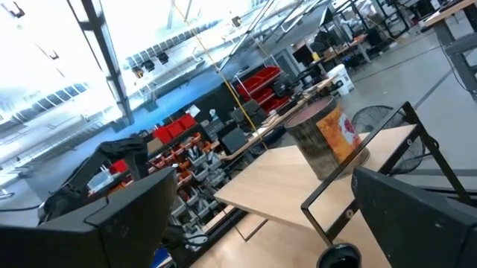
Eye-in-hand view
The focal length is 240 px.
left/right distance from the fingertips to the orange jar @ x=321, y=141
Use inches. No need to be exact. 4 right
Tell me how far into the scene the orange jar @ x=321, y=141 sits, measured from the camera. Use inches. No need to be exact. Leave out the unit. 12
